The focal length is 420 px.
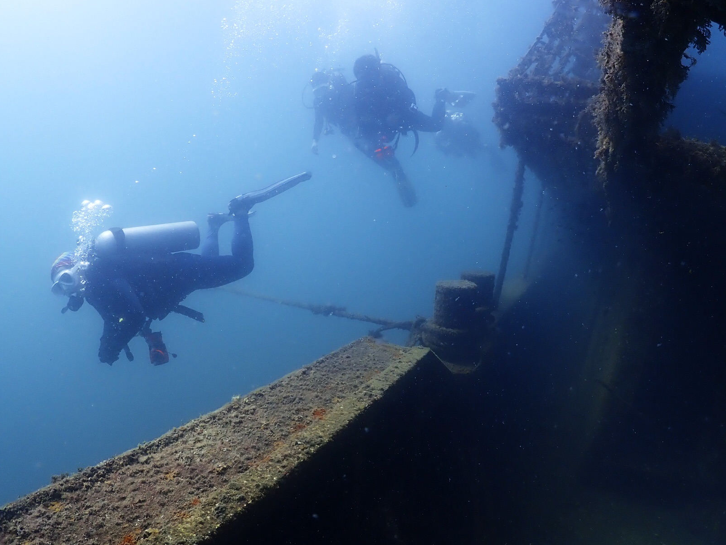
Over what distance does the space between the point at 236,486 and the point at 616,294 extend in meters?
4.98

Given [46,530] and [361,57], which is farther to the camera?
[361,57]

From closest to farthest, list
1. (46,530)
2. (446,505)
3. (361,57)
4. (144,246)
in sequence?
(46,530) → (446,505) → (144,246) → (361,57)

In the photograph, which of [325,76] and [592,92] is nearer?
[592,92]

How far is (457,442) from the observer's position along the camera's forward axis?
4495 mm

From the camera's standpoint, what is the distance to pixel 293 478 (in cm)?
241

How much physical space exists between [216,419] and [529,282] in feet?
20.9

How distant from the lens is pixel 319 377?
3.97 metres

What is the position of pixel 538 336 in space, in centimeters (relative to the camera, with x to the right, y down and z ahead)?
(276, 97, 665)

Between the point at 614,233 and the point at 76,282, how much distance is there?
8.05 m

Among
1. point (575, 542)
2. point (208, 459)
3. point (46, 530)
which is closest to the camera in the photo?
point (46, 530)

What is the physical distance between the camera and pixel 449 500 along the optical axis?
4.05 meters

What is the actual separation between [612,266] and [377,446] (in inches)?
166

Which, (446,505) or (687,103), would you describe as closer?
(446,505)

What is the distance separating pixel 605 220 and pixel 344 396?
463cm

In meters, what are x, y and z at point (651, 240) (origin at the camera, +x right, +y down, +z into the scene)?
(3.33, -0.38, 4.78)

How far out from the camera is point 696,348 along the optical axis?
4711 millimetres

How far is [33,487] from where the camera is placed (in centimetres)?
4553

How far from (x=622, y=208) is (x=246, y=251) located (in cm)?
616

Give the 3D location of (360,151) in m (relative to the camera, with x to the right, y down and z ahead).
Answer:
(-0.07, -4.05, 13.85)

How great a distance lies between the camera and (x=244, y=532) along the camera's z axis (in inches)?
85.3

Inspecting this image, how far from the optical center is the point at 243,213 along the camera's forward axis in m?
8.60

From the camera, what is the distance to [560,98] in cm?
599
